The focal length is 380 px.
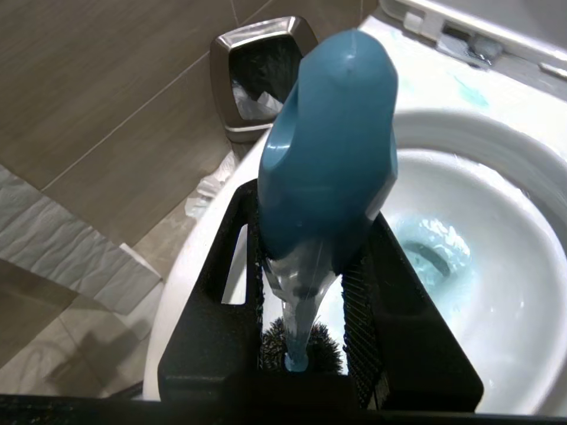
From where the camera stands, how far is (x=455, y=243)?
18.91 inches

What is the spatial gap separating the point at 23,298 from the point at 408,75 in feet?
2.64

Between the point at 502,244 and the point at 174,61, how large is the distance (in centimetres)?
55.4

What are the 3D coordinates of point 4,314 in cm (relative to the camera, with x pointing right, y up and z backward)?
(-56.1, -20.5, -72.5)

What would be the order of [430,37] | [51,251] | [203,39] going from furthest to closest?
[203,39], [51,251], [430,37]

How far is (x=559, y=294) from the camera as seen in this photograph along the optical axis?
36.2 centimetres

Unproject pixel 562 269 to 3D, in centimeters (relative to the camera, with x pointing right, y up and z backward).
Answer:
(26.3, -5.4, -36.6)

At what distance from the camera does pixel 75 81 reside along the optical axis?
528mm

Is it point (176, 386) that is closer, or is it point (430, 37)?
point (176, 386)

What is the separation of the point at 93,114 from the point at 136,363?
0.52 metres

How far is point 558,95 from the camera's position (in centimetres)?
35.8

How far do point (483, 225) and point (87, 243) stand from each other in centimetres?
57.7

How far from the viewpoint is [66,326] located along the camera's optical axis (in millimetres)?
834

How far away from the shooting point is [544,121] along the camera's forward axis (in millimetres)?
354

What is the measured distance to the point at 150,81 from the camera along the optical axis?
24.36 inches

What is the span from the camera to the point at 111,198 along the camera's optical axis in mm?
712

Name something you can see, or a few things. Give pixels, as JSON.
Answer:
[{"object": "toilet brush", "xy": [328, 154]}]

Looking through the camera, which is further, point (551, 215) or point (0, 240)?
point (0, 240)
